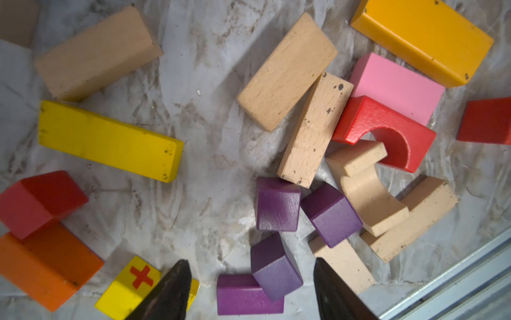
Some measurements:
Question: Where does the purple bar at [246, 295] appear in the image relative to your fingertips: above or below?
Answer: Below

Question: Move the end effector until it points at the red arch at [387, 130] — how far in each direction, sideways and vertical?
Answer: 4 inches right, 2 inches up

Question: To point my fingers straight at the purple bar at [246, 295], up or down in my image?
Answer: Down

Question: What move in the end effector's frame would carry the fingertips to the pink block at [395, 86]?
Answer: 4 inches right, 3 inches up, 3 inches forward

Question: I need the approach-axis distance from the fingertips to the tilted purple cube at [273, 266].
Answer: 1 inch

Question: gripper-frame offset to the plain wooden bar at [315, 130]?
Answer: 2 inches right, 2 inches up, 2 inches forward

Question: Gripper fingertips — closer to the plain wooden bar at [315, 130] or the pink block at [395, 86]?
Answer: The plain wooden bar

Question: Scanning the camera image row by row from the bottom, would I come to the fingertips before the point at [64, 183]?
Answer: Yes

